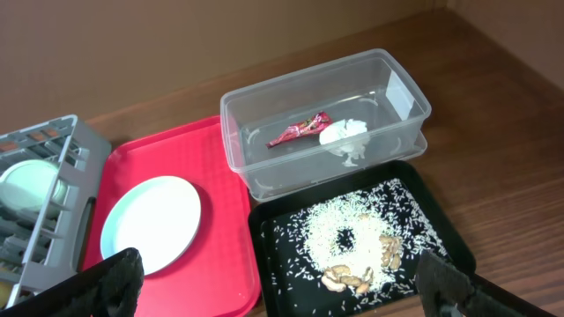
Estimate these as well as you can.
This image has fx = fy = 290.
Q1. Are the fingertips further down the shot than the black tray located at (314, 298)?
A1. No

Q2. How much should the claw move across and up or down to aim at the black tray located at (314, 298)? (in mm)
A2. Right 47 millimetres, then down 267 millimetres

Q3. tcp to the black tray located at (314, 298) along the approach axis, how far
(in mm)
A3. 205 millimetres

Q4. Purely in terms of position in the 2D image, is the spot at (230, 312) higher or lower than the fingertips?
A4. Lower

